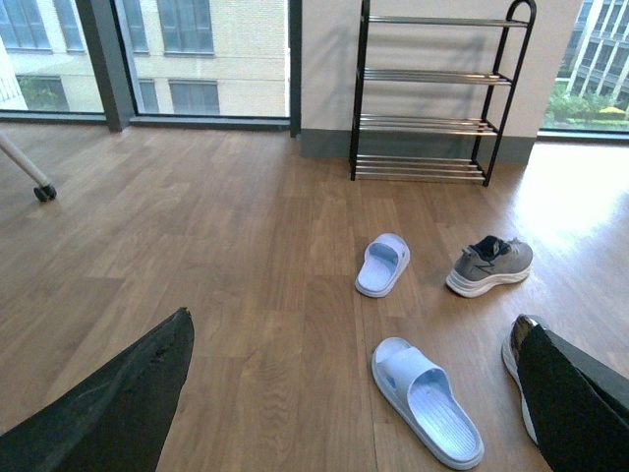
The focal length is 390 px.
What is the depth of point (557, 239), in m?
1.090
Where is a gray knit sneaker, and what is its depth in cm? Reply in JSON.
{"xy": [492, 263], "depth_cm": 86.6}
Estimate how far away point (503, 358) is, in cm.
73.9
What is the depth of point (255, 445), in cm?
59.0
